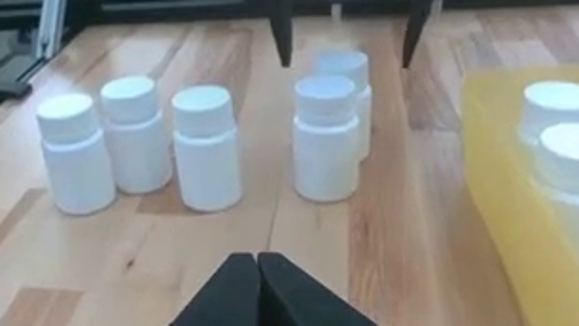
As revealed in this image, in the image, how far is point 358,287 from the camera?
12.68 inches

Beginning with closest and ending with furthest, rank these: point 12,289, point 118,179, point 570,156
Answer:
point 570,156
point 12,289
point 118,179

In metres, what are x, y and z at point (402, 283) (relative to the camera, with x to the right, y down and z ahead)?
(0.056, 0.062, 0.325)

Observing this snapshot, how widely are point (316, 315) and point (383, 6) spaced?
67.8 centimetres

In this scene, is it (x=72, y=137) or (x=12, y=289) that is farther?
(x=72, y=137)

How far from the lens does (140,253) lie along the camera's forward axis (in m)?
0.349

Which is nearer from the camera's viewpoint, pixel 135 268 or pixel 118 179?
pixel 135 268

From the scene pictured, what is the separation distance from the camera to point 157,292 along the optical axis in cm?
32.0

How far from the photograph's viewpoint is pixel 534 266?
284 mm

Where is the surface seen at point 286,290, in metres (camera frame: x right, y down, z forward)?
(-0.001, 0.018, 0.088)

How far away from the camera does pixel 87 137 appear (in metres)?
0.363

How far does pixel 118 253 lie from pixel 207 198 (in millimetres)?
64

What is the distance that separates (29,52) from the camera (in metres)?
0.702

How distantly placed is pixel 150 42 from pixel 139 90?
0.317 metres

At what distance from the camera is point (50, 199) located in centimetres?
40.1

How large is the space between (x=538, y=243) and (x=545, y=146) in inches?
1.85

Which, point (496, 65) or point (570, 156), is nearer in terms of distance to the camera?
point (570, 156)

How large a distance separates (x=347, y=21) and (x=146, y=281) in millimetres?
456

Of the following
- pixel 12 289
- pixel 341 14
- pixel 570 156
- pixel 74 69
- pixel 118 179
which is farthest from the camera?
pixel 341 14

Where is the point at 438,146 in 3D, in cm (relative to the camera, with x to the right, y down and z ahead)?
(10.1, -1.1, 44.6)

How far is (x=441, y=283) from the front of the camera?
32.5 cm

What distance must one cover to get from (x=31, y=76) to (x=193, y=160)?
0.329 meters

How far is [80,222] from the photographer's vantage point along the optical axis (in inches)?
14.85
